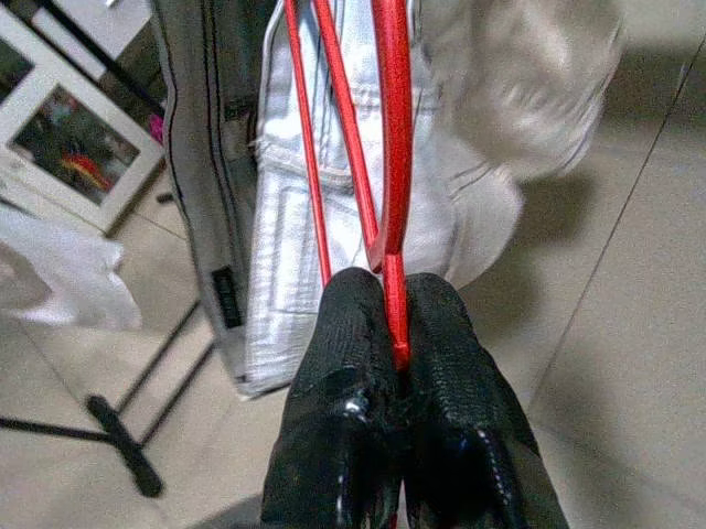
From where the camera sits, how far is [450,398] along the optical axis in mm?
61

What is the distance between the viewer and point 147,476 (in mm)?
996

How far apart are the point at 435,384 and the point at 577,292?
0.84 m

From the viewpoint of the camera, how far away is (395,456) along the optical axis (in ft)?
0.20

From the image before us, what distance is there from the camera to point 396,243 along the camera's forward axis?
82 millimetres

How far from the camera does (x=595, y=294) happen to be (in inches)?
30.93

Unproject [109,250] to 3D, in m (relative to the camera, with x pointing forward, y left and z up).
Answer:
(0.835, 0.451, 0.018)

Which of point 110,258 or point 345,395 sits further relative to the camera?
point 110,258

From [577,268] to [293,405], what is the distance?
2.852 ft

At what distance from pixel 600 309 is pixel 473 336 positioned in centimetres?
81.1

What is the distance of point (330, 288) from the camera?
8.0cm

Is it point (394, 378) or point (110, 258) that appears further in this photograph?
point (110, 258)

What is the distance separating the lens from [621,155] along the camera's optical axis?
877 millimetres

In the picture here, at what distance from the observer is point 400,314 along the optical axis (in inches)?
3.05

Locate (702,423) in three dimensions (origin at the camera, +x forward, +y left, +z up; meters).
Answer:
(0.624, -0.491, -0.228)

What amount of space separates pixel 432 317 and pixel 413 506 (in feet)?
0.09
